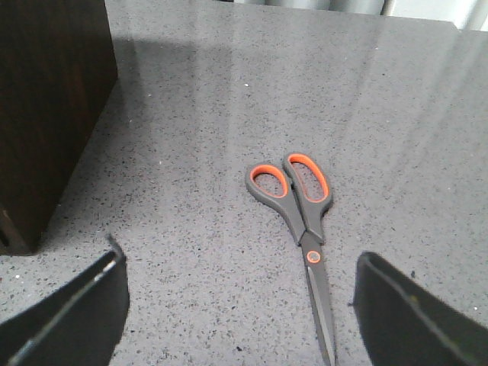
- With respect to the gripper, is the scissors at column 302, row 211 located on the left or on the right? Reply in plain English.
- The scissors at column 302, row 211 are positioned to the gripper's right.
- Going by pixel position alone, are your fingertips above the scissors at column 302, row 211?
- No.
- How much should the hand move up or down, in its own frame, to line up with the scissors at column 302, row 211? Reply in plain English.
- The up/down move of the end effector in its own frame that lines it up with the scissors at column 302, row 211 is 7.5 cm down.
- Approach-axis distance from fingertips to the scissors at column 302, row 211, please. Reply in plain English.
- The along-axis distance from the fingertips to the scissors at column 302, row 211 works out to 19.7 cm.
